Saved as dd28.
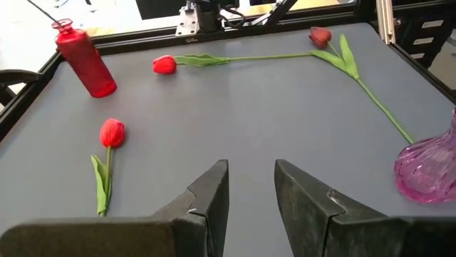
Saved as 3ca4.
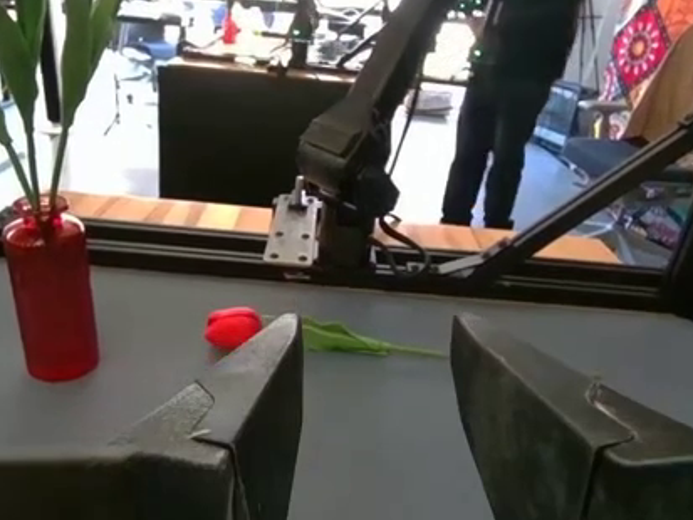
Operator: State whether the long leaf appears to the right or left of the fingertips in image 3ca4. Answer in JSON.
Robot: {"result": "left"}
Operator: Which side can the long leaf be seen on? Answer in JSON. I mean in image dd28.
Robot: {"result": "right"}
